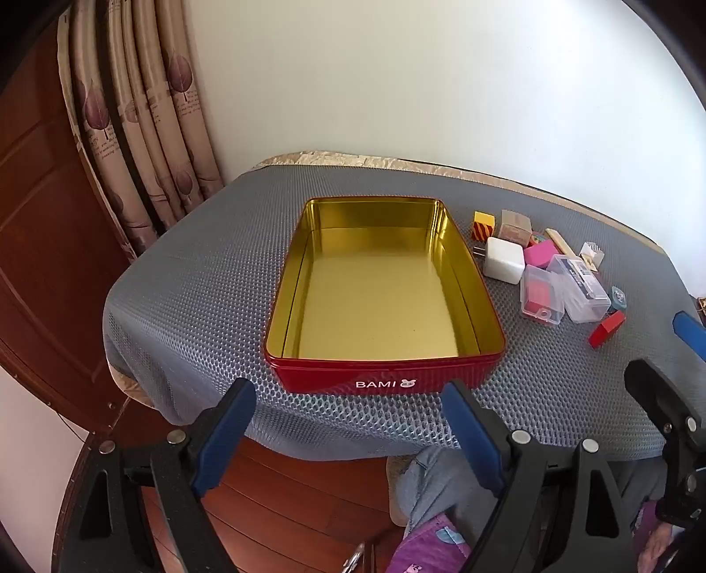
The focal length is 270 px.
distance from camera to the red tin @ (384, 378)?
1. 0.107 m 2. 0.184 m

2. 0.184 m

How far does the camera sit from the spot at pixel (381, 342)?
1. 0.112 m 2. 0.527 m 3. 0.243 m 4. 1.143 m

3. 0.243 m

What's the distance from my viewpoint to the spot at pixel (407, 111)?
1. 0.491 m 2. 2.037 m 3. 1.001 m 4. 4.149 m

1. 0.491 m

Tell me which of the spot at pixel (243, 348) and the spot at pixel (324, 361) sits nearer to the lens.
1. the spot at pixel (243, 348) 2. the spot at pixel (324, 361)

2. the spot at pixel (324, 361)

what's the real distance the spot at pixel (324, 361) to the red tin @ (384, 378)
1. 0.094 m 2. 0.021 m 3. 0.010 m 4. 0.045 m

4. 0.045 m

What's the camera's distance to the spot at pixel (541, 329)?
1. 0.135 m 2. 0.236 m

2. 0.236 m

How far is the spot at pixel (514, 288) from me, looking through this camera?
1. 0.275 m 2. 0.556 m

1. 0.275 m

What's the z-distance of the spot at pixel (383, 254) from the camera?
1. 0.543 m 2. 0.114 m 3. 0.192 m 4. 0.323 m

4. 0.323 m

